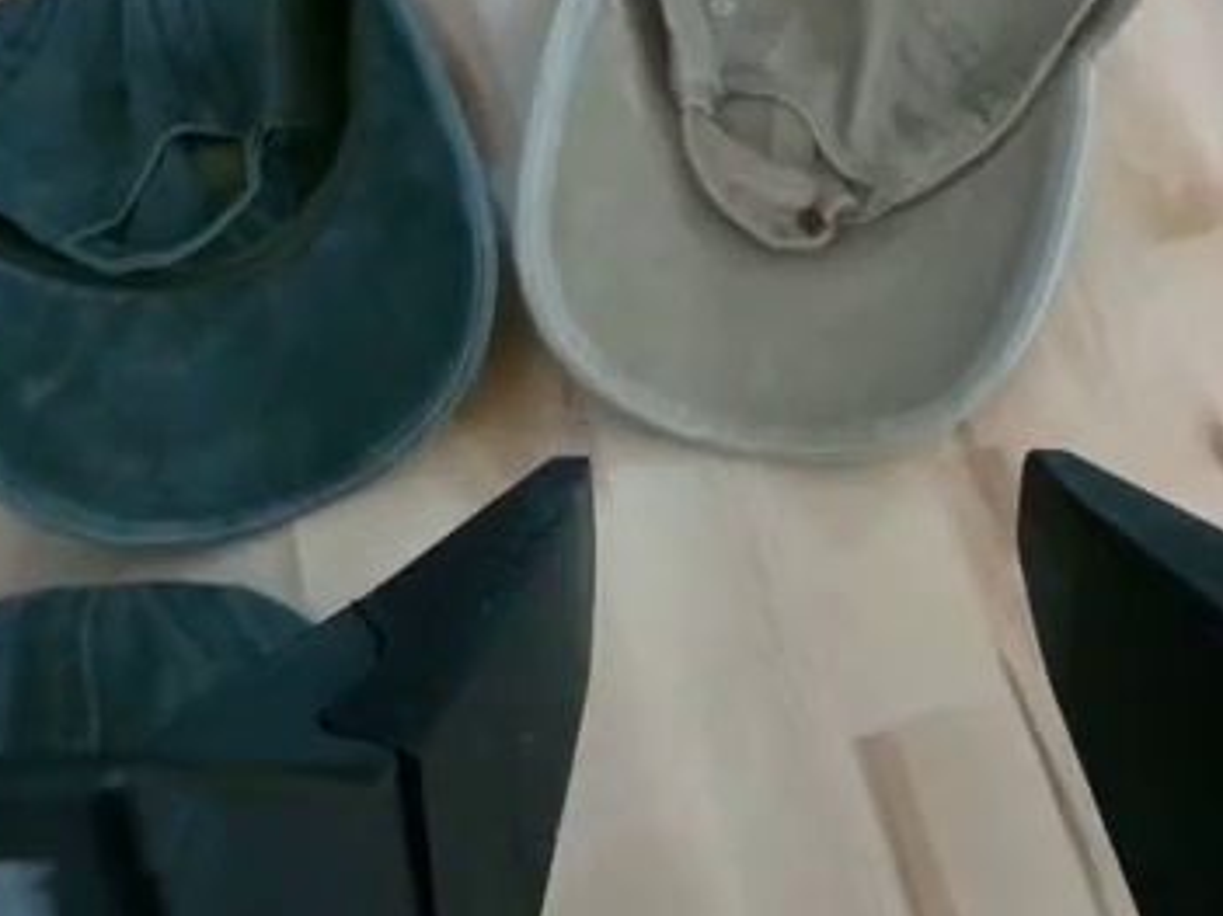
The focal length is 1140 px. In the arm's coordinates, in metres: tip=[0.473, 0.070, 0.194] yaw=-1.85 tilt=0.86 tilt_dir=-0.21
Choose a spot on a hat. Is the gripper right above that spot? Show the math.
Hat: pixel (803, 158)
Where the gripper would land: (827, 786)
Error right in the picture ≈ 0.000 m
Error up in the picture ≈ 0.189 m
Picture right, in the arm's axes = (cos(yaw), sin(yaw)) = (cos(-1.85), sin(-1.85)) = (-0.276, -0.961)
Picture up, in the arm's axes = (-sin(yaw), cos(yaw)) = (0.961, -0.276)
Move = error right · picture right + error up · picture up = 0.000 · (-0.276, -0.961) + 0.189 · (0.961, -0.276) = (0.182, -0.052) m
New position = tip + move = (0.473, 0.070) + (0.182, -0.052) = (0.655, 0.018) m
Length of the move = √(0.182² + (-0.052)²) = 0.189 m
Lined up (within 0.02 m)? 0.189 ≥ 0.02, so no
